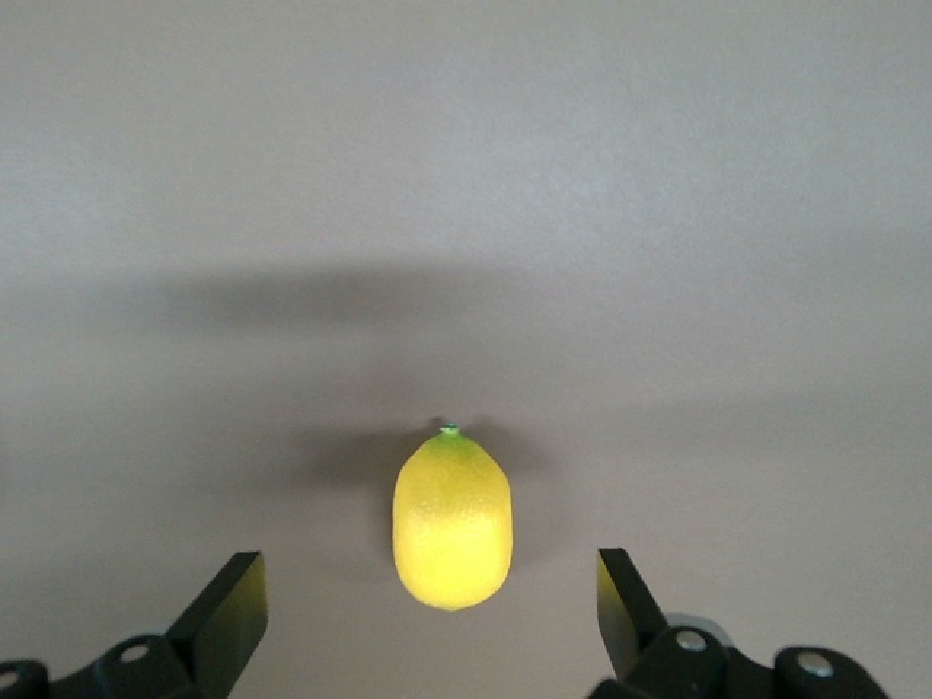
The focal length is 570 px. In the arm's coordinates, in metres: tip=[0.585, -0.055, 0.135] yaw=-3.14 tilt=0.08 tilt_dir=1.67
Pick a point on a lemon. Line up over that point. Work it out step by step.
Lemon: pixel (452, 508)
Spot straight below the gripper: (443, 434)
Gap right in the picture ≈ 0.004 m
Gap up in the picture ≈ -0.023 m
Picture right, in the arm's axes = (cos(yaw), sin(yaw)) = (cos(-3.14), sin(-3.14)) = (-1.000, -0.002)
Picture up, in the arm's axes = (-sin(yaw), cos(yaw)) = (0.002, -1.000)
Move = gap right · picture right + gap up · picture up = 0.004 · (-1.000, -0.002) + (-0.023) · (0.002, -1.000) = (-0.004, 0.023) m
Target = tip + move = (0.585, -0.055) + (-0.004, 0.023) = (0.581, -0.032) m
Distance to move = √((-0.004)² + 0.023²) = 0.023 m
Lined up before the move (within 0.02 m)? 0.023 ≥ 0.02, so no
